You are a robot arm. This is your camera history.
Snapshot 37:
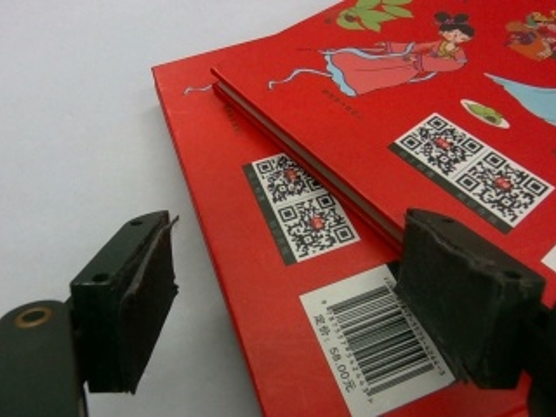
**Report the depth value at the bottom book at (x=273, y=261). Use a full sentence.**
The camera is separated from the bottom book at (x=273, y=261) by 10.2 cm.

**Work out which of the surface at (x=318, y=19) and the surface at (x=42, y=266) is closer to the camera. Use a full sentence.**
Of the surface at (x=318, y=19) and the surface at (x=42, y=266), the camera is closer to the surface at (x=42, y=266).

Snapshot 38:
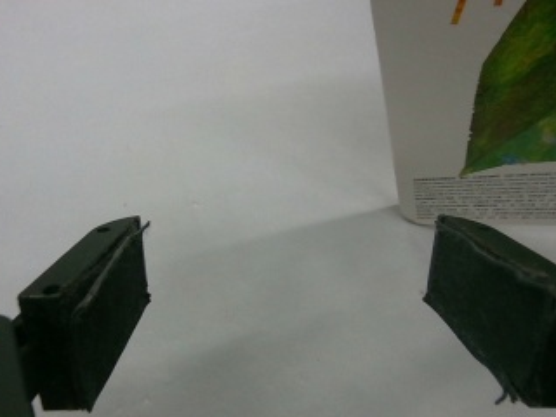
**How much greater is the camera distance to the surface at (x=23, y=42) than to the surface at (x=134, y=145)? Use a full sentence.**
The front-to-back separation from the surface at (x=134, y=145) back to the surface at (x=23, y=42) is 5.8 cm.

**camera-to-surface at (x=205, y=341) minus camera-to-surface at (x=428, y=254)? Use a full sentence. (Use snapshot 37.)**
The camera's distance to the surface at (x=205, y=341) is greater than its distance to the surface at (x=428, y=254) by 4.4 cm.

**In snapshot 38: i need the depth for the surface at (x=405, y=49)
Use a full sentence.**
From the lens, the surface at (x=405, y=49) is about 10.4 cm away.

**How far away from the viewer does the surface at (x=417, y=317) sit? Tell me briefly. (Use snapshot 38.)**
The surface at (x=417, y=317) is at a depth of 14.3 cm.

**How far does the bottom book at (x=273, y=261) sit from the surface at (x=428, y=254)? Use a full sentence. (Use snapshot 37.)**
The vector from the surface at (x=428, y=254) to the bottom book at (x=273, y=261) has a length of 3.9 cm.

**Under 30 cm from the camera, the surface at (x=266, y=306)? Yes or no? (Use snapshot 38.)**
yes

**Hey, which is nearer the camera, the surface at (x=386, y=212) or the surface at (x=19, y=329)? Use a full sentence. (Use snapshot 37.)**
For the surface at (x=386, y=212) versus the surface at (x=19, y=329), closer to the camera is the surface at (x=19, y=329).

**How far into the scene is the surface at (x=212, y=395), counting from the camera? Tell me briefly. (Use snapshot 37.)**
The depth of the surface at (x=212, y=395) is 11.7 cm.

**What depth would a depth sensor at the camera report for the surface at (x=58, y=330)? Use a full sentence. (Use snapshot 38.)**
From where the picture was taken, the surface at (x=58, y=330) is about 5.6 cm away.

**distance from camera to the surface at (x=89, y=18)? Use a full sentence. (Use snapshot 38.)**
As far as I can tell, the surface at (x=89, y=18) is 27.7 cm from the camera.

